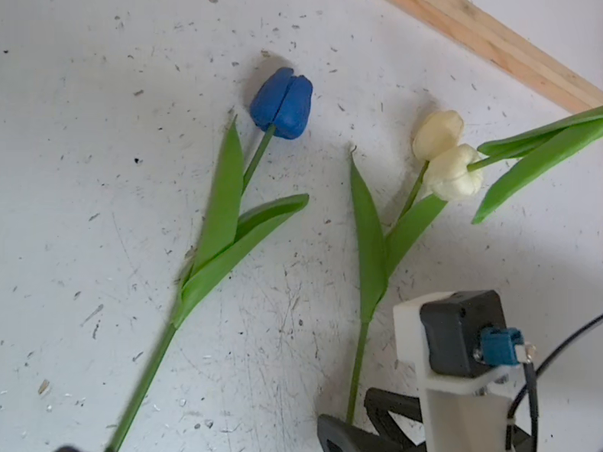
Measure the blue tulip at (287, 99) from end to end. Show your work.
Actual span: about 3.6 cm
Edges: (272, 125), (302, 76)
Span in the image = sqrt((302 - 272)^2 + (125 - 76)^2) = 57 px
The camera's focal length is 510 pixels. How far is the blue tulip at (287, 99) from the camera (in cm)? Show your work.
Depth = focal length * actual span / span in the image = 510 * 3.6 / 57 = 32.2 cm
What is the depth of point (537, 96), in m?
0.507
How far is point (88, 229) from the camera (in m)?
0.273
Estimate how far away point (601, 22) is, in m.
0.591
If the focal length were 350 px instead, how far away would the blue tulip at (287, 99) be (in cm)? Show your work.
Depth = focal length * actual span / span in the image = 350 * 3.6 / 57 = 22.1 cm
